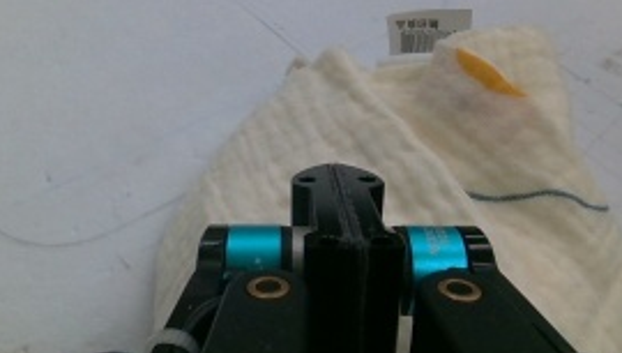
<question>When you look at this picture and think about how far things are from the camera, which would you say is nearer, point column 72, row 35 or point column 199, row 342? Tell me briefly.</question>
<answer>Pretty sure it's point column 199, row 342.</answer>
